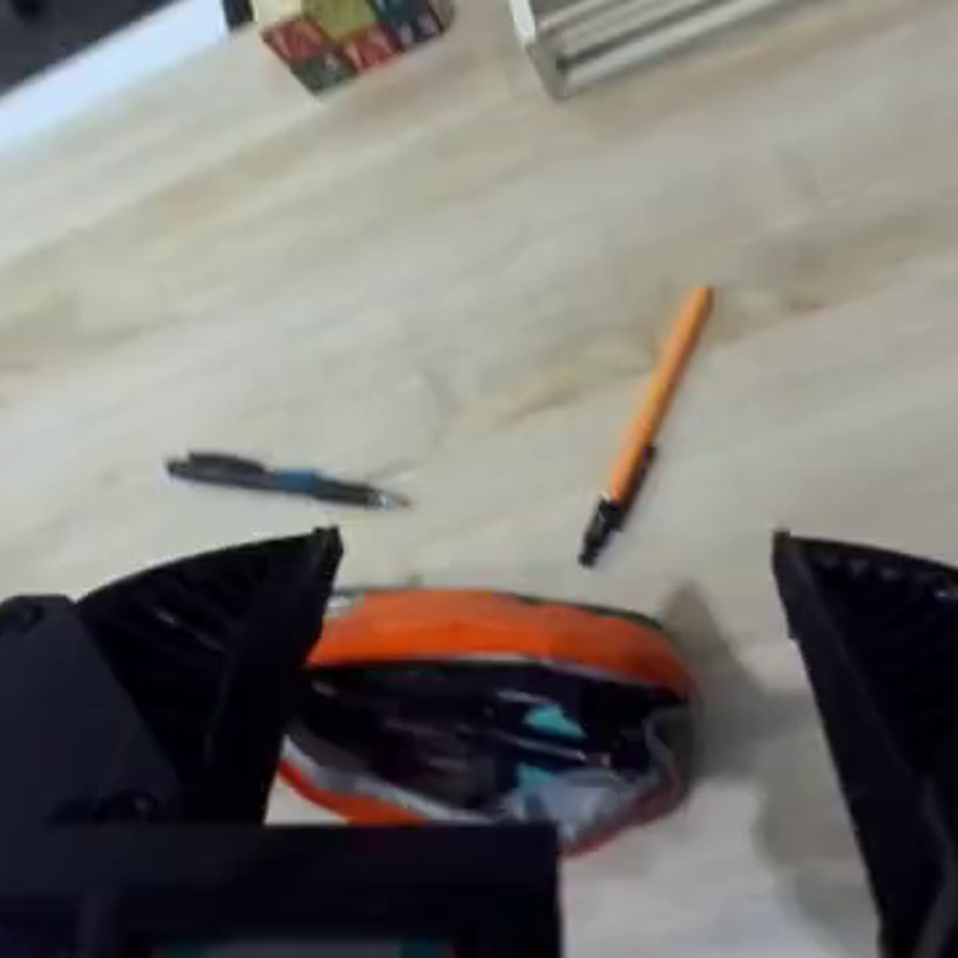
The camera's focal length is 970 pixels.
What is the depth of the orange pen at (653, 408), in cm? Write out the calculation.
Physical size ~ 14.3 cm
Opposite edges: (591, 565), (702, 288)
Size in the image = sqrt((702 - 591)**2 + (565 - 288)**2) = 298 px
Distance from the camera = focal length * physical size / size in the image = 970 * 14.3 / 298 = 46.5 cm
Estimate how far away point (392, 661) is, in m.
0.376
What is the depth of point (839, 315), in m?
0.453
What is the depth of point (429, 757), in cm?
40.8
